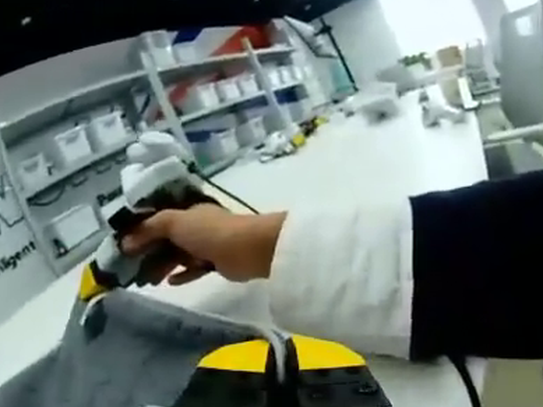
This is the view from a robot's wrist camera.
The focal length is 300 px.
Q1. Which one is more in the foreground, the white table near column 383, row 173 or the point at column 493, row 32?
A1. The white table near column 383, row 173.

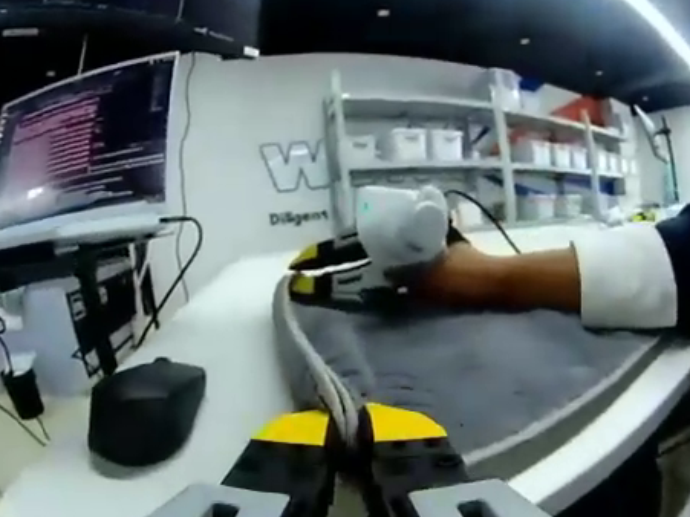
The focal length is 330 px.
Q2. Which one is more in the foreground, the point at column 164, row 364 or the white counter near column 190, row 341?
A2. The point at column 164, row 364.

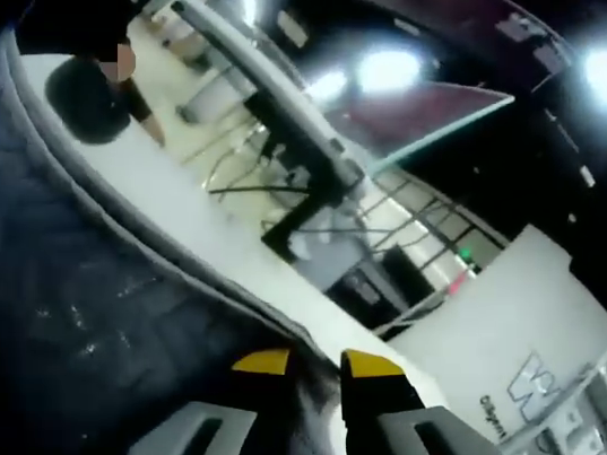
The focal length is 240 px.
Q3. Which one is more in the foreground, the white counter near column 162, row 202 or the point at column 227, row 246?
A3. The white counter near column 162, row 202.

